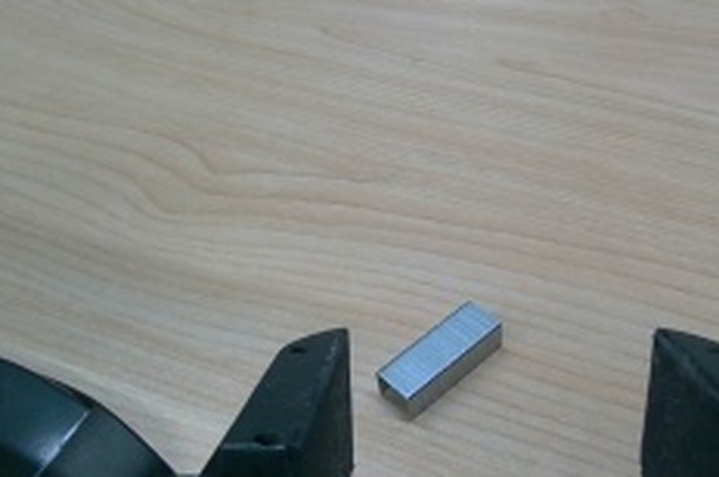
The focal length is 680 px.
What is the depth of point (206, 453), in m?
0.175
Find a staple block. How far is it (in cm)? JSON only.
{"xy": [438, 357], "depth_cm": 17.7}
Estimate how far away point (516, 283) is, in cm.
20.5
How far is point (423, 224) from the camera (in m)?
0.225
